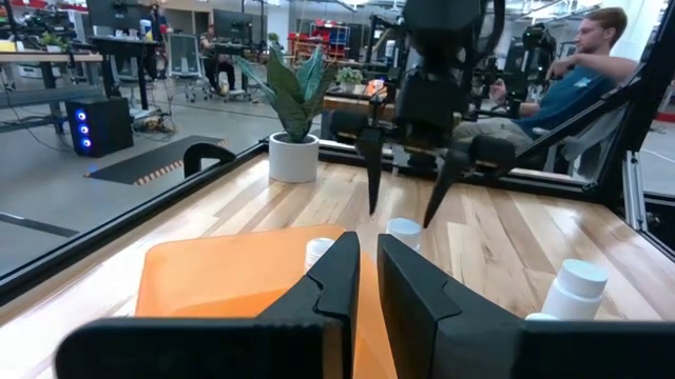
(1) does the tool need to go right to center on the white cap at (404, 227)
Answer yes or no.
Solution: Yes
(2) Checking: how far is the white cap at (404, 227) from my camera right now?
Solution: 34.3cm
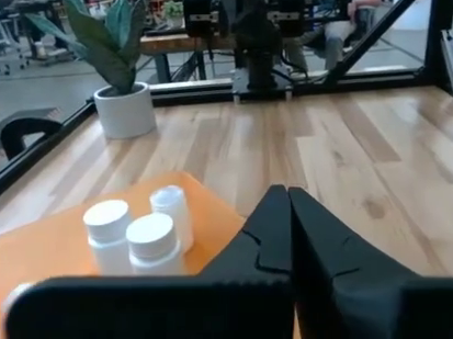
(3) does the tool need to go right to center on the pill bottle at (151, 235)
Answer yes or no.
Solution: No
(4) Checking: how far is the white cap at (108, 218) from my camera right now?
Solution: 26.9cm
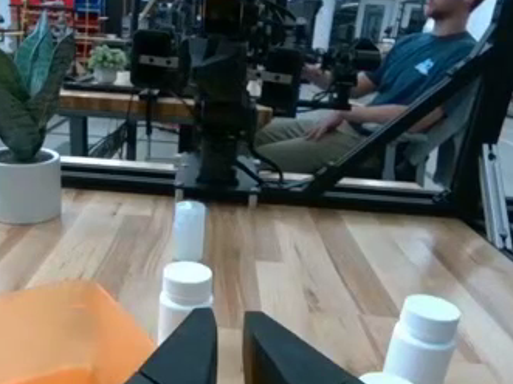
(5) does the tool need to go right to center on the white cap at (430, 315)
Answer yes or no.
Solution: Yes
(6) Checking: how far is the white cap at (430, 315) from my camera right now?
Solution: 32.5cm
